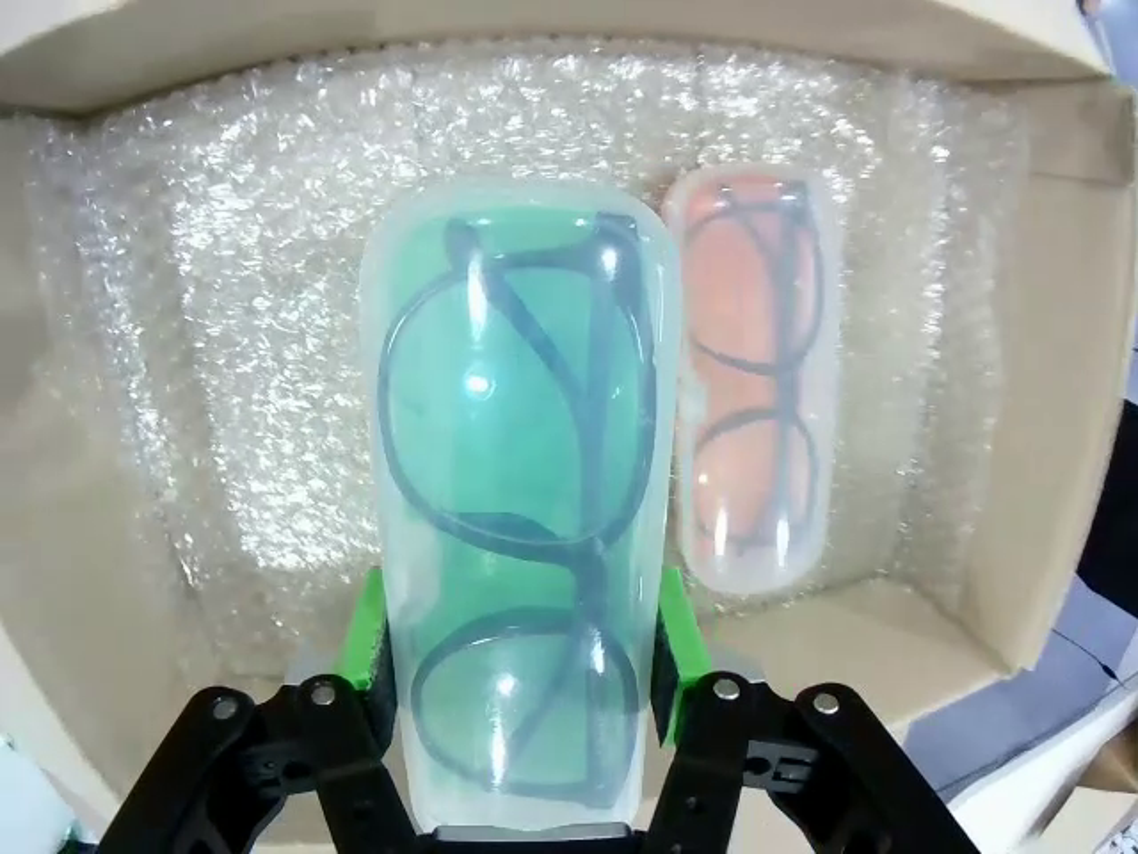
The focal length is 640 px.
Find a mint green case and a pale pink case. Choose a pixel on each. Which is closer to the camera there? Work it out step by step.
Mint green case: pixel (520, 481), depth ≈ 10.9 cm
Pale pink case: pixel (756, 411), depth ≈ 22.6 cm
Comparison: 10.9 < 22.6
Answer: mint green case
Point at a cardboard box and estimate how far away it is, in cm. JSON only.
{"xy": [1058, 358], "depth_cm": 19.9}
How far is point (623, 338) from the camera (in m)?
0.108
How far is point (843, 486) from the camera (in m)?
0.273
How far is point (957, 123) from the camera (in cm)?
20.8
